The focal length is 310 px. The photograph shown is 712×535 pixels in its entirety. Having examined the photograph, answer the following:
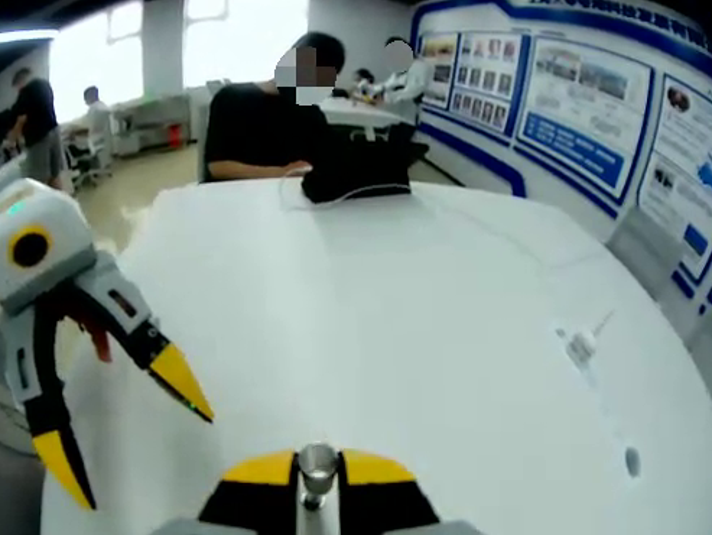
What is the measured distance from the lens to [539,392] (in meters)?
0.262

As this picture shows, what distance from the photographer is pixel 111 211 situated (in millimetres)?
2009

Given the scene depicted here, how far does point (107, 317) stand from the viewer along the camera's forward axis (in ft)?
0.429

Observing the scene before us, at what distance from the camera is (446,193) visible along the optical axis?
2.263ft

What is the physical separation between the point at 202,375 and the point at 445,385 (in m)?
0.219

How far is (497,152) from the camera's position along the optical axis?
256.8cm

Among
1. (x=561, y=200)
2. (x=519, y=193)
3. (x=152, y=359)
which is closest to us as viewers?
(x=152, y=359)

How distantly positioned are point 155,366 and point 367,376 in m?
0.177

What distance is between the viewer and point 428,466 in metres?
0.192

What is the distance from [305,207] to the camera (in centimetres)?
50.9

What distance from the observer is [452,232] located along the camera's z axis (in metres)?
0.518

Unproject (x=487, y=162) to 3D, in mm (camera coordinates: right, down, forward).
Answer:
(1329, -1075, 2739)

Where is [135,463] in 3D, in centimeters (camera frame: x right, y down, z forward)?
(-16.2, 14.2, 14.6)

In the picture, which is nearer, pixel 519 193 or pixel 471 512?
pixel 471 512

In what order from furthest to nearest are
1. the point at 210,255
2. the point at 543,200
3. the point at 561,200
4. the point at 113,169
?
the point at 113,169 → the point at 543,200 → the point at 561,200 → the point at 210,255

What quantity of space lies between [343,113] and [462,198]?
142.6 cm

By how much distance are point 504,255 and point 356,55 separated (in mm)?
4337

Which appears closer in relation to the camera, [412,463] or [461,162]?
[412,463]

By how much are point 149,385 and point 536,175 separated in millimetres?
2743

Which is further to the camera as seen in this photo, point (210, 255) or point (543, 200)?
point (543, 200)

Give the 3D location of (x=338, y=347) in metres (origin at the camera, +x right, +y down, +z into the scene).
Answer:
(-0.016, 0.075, 0.277)

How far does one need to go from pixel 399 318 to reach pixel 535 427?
186mm

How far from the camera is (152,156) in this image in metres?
3.350
